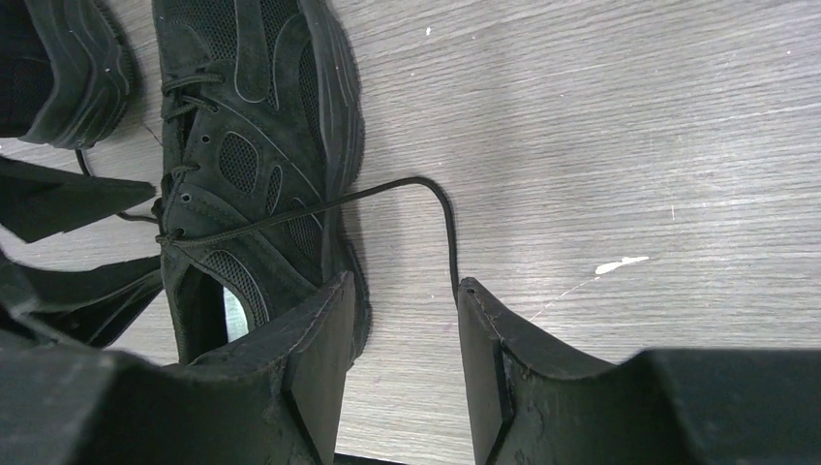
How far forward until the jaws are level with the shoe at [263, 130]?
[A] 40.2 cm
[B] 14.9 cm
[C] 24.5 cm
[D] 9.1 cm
D
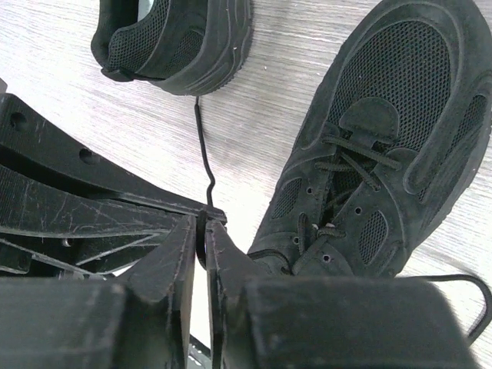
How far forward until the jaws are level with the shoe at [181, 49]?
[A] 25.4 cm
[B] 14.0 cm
B
